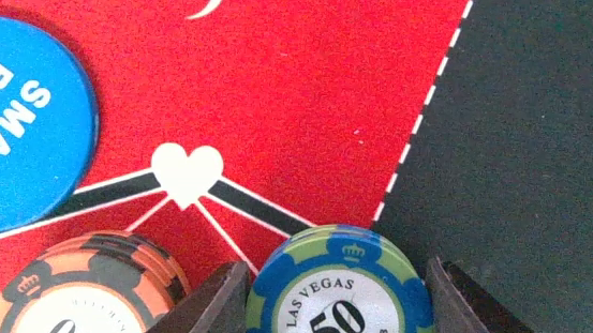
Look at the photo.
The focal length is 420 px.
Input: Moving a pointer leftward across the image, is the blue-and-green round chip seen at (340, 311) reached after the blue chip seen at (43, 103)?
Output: no
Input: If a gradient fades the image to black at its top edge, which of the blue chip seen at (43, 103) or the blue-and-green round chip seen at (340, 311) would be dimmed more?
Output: the blue chip
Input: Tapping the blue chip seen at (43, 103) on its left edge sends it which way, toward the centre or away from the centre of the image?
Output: toward the centre
